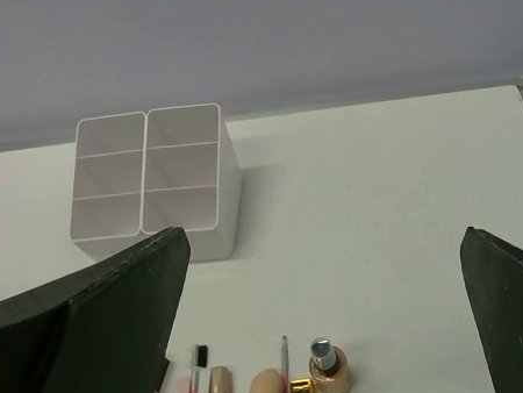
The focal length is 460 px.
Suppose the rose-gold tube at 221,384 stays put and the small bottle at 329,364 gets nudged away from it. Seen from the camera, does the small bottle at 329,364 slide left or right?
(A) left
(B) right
(B) right
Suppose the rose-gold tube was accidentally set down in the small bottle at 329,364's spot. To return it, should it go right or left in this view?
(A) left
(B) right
(A) left
